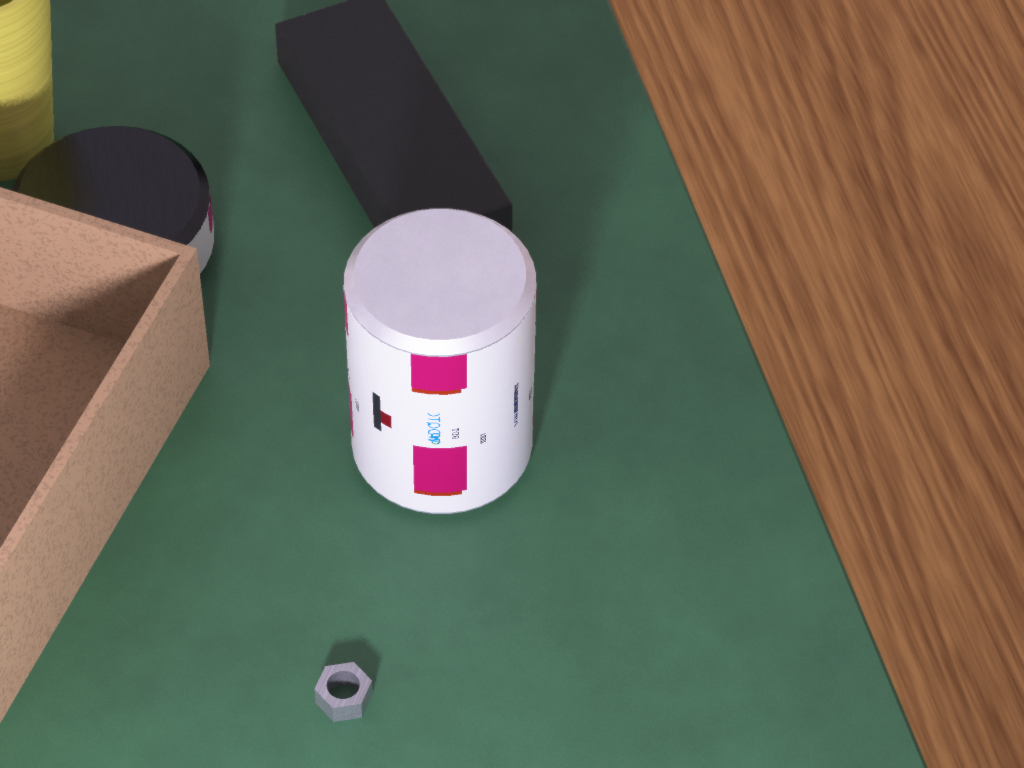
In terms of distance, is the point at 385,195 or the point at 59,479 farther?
the point at 385,195

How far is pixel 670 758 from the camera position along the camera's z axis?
1.131 m

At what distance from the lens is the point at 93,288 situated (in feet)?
4.028

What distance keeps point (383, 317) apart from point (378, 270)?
0.077 ft

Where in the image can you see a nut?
[340, 678]

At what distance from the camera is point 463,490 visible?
1.185 metres

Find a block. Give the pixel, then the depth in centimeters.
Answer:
(384, 114), 130.1 centimeters

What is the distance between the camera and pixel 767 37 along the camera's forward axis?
2428 millimetres

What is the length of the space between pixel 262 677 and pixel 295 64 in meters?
0.311

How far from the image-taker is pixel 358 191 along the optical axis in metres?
1.298

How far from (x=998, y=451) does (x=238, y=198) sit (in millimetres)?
993

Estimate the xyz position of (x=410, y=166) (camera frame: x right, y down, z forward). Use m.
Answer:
(-0.044, -0.094, 1.282)

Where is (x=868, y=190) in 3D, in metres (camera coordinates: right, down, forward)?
(0.279, -0.152, 2.325)

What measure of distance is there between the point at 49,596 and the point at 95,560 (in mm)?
41

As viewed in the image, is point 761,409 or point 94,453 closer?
point 94,453

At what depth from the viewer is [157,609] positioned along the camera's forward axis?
1.170 m

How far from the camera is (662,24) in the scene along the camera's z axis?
243.6cm

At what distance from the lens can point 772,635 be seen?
3.825 feet

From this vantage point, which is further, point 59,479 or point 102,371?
point 102,371
